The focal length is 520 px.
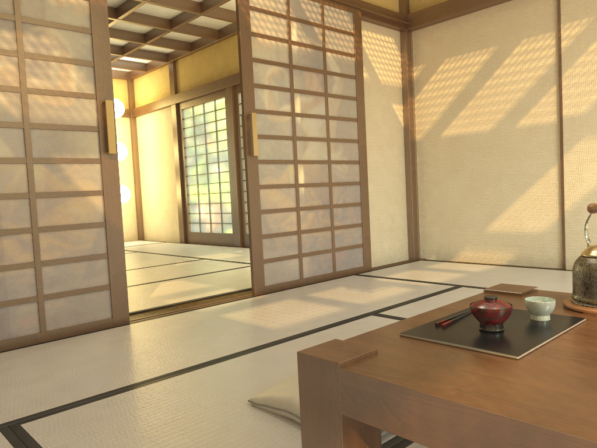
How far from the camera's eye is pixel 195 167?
8.07m

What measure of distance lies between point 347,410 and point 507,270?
3.50 m

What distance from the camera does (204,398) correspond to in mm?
1831

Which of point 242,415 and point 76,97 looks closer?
point 242,415

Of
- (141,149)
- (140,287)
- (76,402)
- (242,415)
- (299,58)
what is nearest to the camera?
(242,415)

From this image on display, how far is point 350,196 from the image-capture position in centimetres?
439

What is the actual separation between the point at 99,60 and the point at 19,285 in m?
1.30

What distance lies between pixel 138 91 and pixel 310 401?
29.4ft

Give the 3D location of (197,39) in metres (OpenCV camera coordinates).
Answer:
(-1.48, -2.70, 7.59)

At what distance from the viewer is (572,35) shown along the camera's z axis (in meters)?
3.98

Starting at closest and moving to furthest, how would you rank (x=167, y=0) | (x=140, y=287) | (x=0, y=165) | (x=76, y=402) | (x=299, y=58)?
(x=76, y=402) < (x=0, y=165) < (x=299, y=58) < (x=140, y=287) < (x=167, y=0)

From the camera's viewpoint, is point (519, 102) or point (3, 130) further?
point (519, 102)

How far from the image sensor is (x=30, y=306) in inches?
106

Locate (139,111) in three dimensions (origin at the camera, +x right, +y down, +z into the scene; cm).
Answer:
(-279, -197, 907)

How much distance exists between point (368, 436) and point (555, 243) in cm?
364

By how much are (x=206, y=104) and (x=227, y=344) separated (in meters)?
5.82

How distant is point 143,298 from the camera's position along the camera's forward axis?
378cm

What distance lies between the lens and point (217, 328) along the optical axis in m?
2.81

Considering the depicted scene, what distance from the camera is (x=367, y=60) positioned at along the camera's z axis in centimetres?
468

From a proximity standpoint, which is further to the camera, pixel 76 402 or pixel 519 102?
pixel 519 102

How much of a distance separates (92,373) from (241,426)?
89 cm

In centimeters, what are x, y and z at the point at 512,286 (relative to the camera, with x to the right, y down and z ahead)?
(74, 22, 179)

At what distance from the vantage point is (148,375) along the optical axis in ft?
6.91
